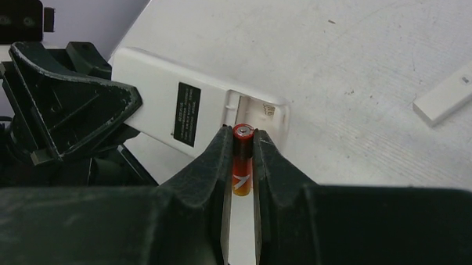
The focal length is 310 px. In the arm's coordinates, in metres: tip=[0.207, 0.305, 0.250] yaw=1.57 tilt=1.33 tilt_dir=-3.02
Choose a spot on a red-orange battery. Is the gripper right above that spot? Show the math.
Red-orange battery: pixel (243, 130)
Spot straight below the gripper: (242, 136)
Error right in the image ≈ 0.004 m
Error up in the image ≈ 0.000 m
Image right, in the arm's axes = (cos(yaw), sin(yaw)) = (cos(1.57), sin(1.57)) = (0.001, 1.000)
Image up, in the arm's axes = (-sin(yaw), cos(yaw)) = (-1.000, 0.001)
Move = error right * image right + error up * image up = 0.004 * (0.001, 1.000) + 0.000 * (-1.000, 0.001) = (0.000, 0.004) m
Target = tip + move = (0.207, 0.305) + (0.000, 0.004) = (0.207, 0.309) m
Distance to move = sqrt(0.000^2 + 0.004^2) = 0.004 m
Lined up (within 0.02 m)? 0.004 < 0.02, so yes
